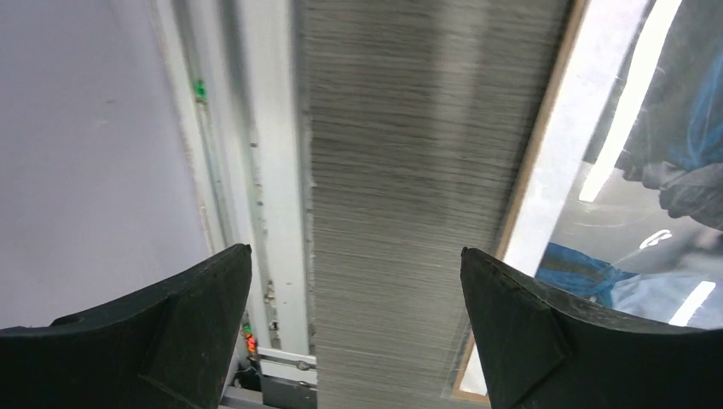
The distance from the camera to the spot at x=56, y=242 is 14.9 cm.
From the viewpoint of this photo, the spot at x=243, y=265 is 13.8 cm away.
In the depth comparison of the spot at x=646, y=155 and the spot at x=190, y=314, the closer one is the spot at x=190, y=314.
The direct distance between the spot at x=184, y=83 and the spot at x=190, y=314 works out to 14.8 cm.
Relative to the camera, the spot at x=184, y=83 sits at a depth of 19.7 cm.
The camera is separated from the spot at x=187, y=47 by 18.4 cm.
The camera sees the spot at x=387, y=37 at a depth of 12.5 cm.
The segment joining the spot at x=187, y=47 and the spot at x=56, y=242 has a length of 10.8 cm.
